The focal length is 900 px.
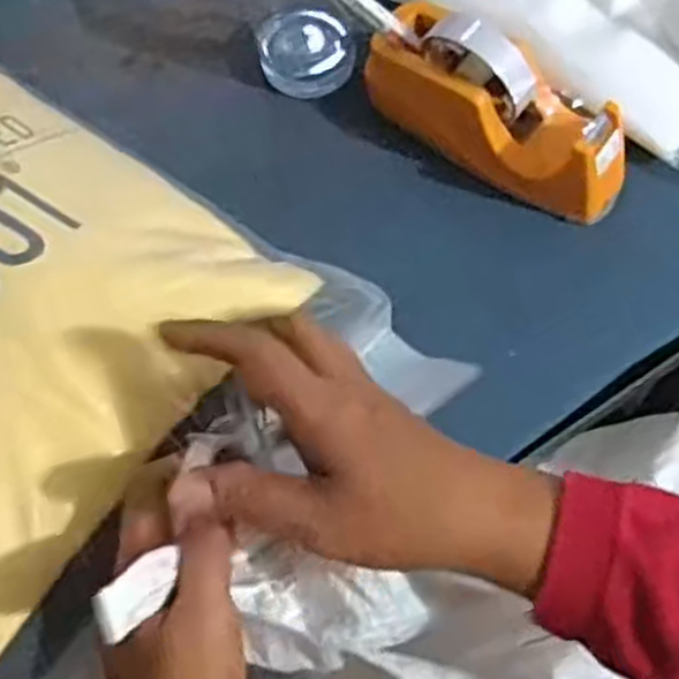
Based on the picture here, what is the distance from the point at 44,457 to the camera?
41.9 centimetres

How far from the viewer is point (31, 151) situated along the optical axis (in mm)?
484

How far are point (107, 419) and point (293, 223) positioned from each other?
270 mm

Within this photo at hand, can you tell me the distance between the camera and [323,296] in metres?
0.483

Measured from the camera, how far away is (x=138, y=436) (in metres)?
0.432

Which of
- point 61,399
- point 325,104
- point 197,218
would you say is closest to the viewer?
point 61,399

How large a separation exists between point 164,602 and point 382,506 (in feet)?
0.301

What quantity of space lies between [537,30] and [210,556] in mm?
461

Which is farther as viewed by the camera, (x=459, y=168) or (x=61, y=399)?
(x=459, y=168)

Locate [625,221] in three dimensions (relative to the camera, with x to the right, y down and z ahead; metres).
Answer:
(0.203, -0.082, 0.618)

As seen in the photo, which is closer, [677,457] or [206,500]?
[206,500]

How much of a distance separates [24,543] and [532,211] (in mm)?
378

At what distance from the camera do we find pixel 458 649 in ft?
1.584

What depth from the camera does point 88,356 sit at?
16.98 inches

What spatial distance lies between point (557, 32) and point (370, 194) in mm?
188

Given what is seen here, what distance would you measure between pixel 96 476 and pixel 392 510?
0.152 metres

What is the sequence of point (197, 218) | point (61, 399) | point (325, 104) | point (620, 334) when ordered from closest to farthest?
point (61, 399)
point (197, 218)
point (620, 334)
point (325, 104)

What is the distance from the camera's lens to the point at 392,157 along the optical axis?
664 mm

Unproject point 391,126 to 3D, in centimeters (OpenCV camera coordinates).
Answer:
(3.9, -16.2, 67.5)

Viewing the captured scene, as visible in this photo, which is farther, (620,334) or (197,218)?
(620,334)

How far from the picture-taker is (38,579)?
417 millimetres

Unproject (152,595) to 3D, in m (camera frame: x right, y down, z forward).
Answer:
(-0.065, 0.091, 0.360)

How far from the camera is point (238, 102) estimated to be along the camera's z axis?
2.293 ft
